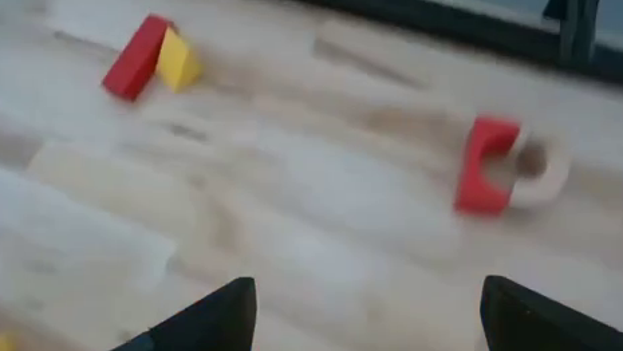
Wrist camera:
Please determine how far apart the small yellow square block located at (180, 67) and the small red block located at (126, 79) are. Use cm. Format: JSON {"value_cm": 5}
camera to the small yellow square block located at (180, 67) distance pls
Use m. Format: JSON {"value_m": 0.34}
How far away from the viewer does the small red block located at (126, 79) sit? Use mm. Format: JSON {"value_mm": 351}
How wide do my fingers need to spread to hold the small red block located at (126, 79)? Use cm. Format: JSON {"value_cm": 3}
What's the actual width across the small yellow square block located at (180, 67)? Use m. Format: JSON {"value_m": 0.04}
